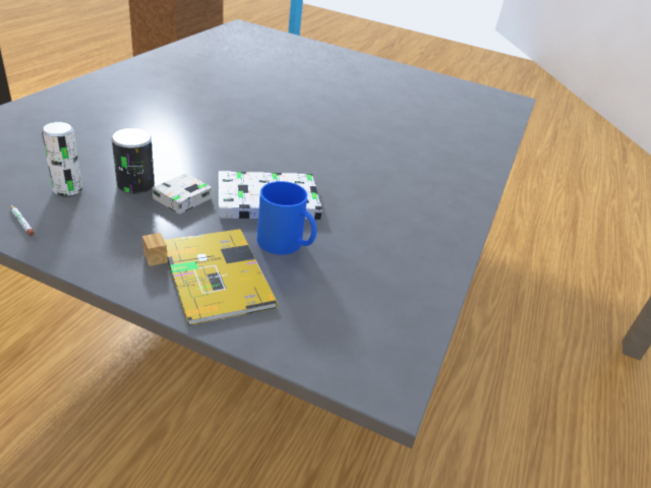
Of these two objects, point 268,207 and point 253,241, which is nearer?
point 268,207

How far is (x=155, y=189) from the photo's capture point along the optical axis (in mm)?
1083

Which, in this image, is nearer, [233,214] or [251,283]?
[251,283]

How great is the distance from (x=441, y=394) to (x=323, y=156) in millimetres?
835

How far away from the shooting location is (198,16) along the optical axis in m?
2.38

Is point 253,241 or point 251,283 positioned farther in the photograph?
point 253,241

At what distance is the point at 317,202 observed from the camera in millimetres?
1120

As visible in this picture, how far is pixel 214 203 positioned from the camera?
3.657 feet

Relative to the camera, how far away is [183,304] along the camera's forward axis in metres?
0.86

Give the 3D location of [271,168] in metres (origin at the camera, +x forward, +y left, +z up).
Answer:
(1.260, 0.125, 0.173)

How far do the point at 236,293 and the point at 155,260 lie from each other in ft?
0.52

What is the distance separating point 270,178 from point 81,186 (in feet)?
1.22

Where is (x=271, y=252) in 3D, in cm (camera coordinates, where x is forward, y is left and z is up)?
(100.8, 10.0, -1.6)

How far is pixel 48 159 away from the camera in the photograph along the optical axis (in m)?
1.02

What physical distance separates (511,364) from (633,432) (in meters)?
0.39

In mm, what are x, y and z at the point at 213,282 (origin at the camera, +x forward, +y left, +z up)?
(910, 185, -63)

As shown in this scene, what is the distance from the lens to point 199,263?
0.94m

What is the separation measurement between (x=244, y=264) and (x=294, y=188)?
17.2 centimetres

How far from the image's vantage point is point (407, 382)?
0.81 metres

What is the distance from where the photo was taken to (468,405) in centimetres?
165.8

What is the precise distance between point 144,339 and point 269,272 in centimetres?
90.8
